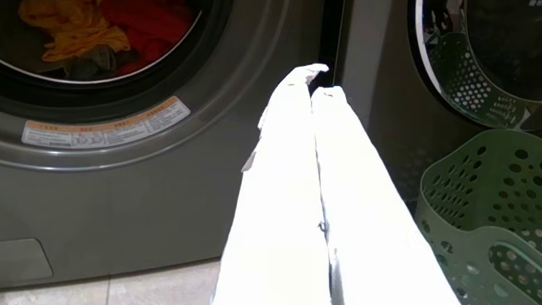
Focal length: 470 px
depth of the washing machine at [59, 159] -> Approximately 68.2 centimeters
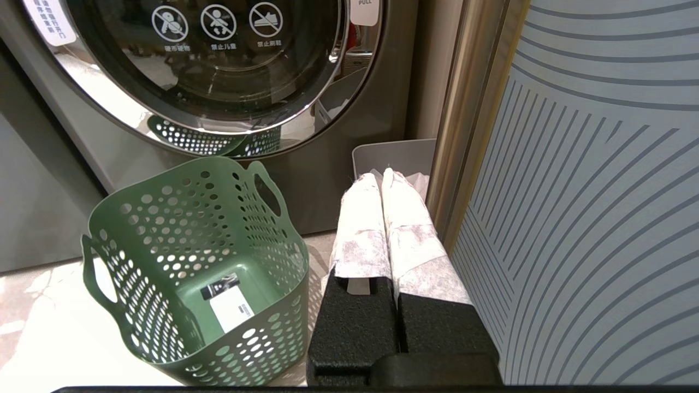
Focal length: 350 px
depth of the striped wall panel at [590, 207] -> Approximately 23.7 centimeters
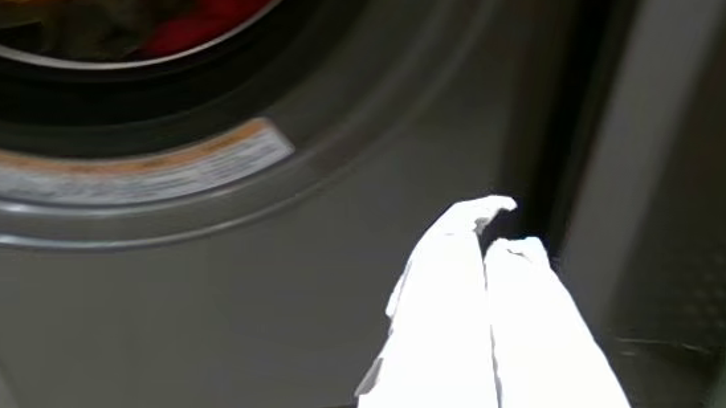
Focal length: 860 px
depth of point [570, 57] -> Approximately 63.3 centimeters
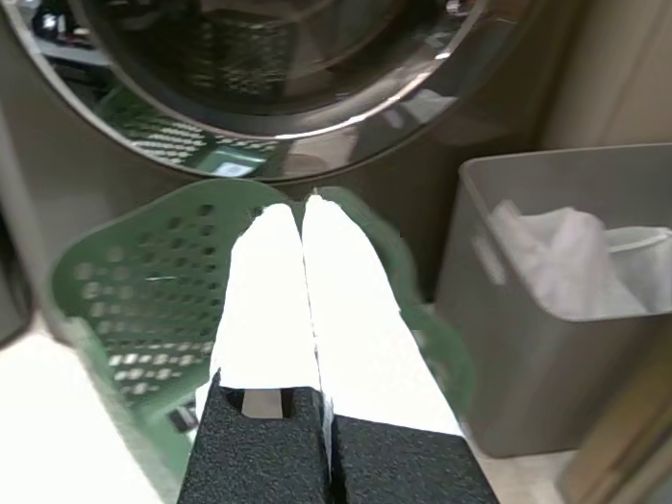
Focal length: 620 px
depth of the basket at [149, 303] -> Approximately 73.7 centimeters
